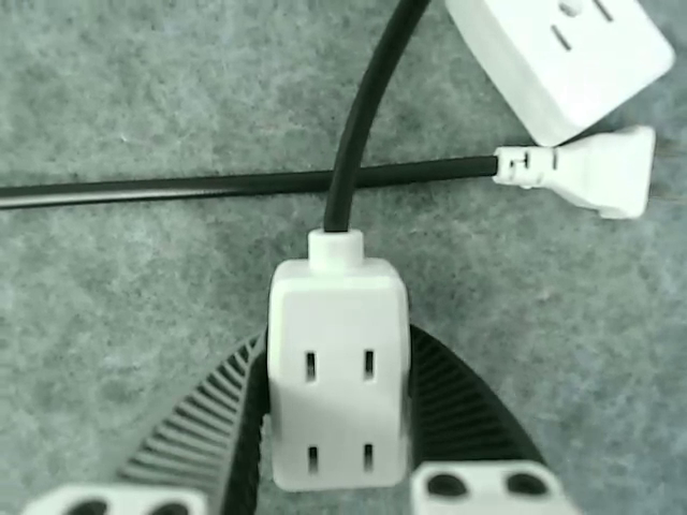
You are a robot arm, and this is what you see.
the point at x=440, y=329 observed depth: 135 millimeters
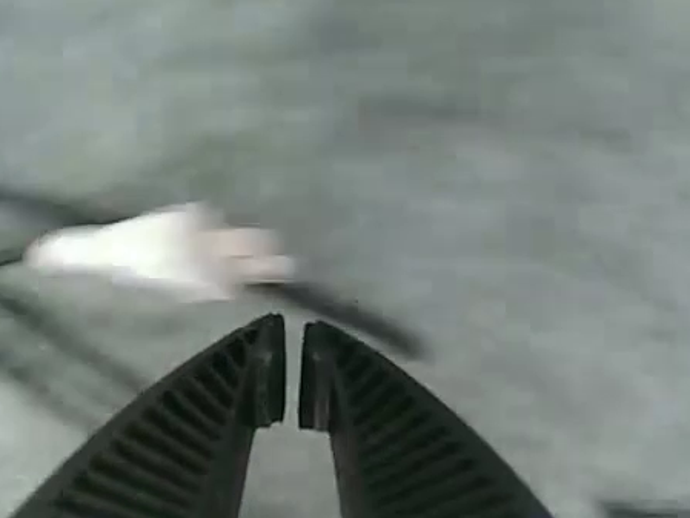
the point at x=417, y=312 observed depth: 169 millimeters
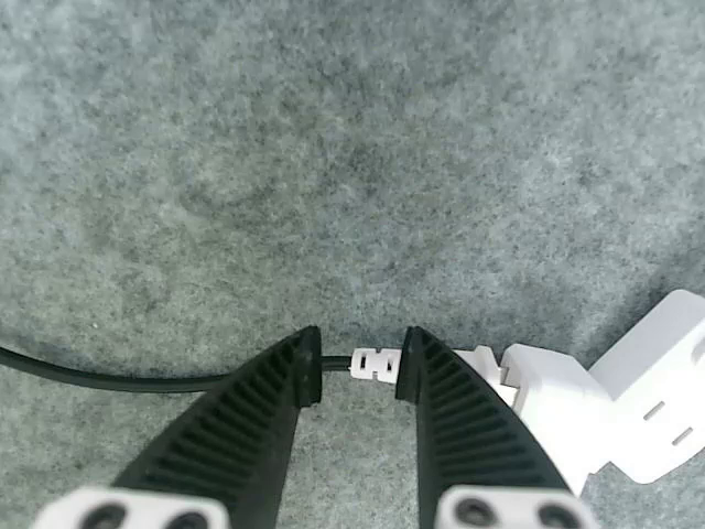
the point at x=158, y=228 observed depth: 136 millimeters
